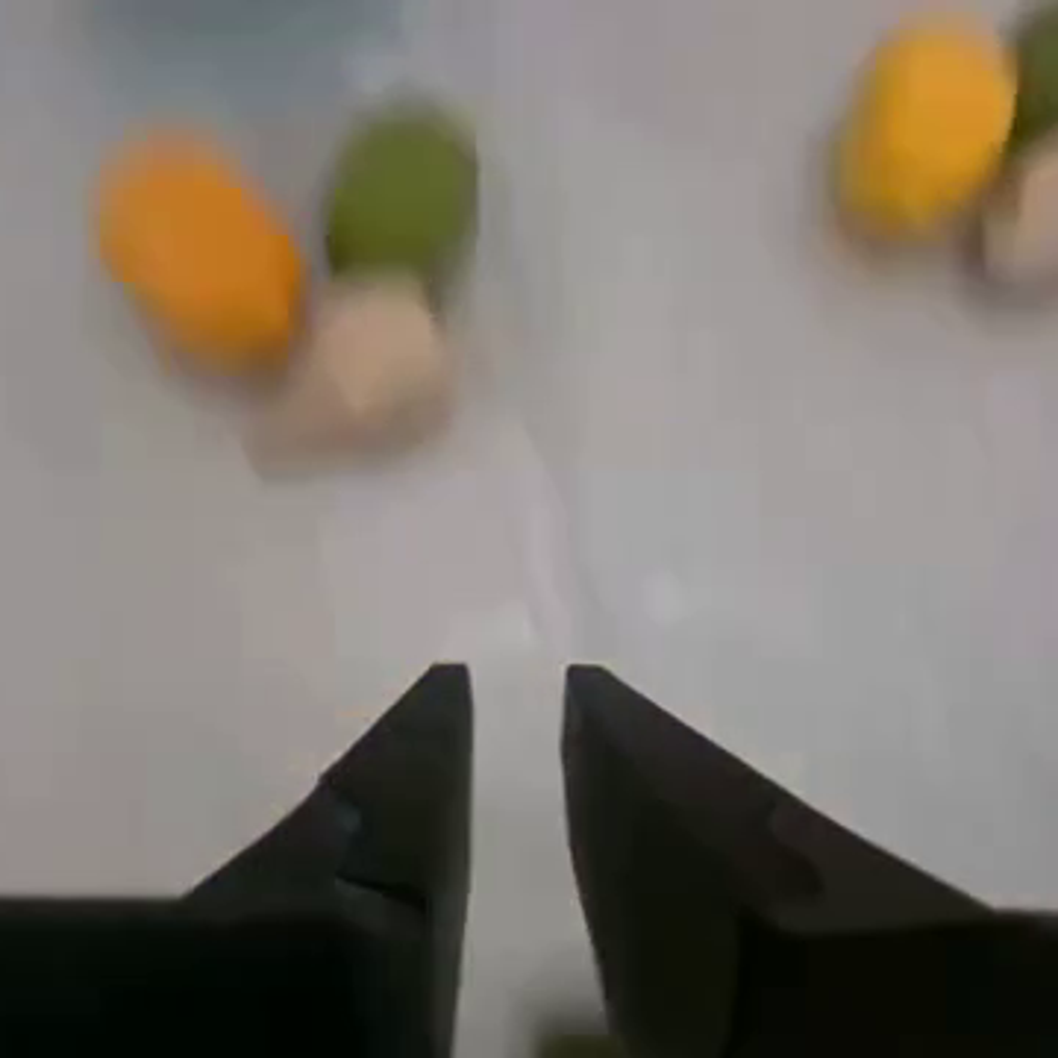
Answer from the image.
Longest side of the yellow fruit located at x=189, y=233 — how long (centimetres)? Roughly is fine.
7
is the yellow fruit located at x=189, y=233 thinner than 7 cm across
yes
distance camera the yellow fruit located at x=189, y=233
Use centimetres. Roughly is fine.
25
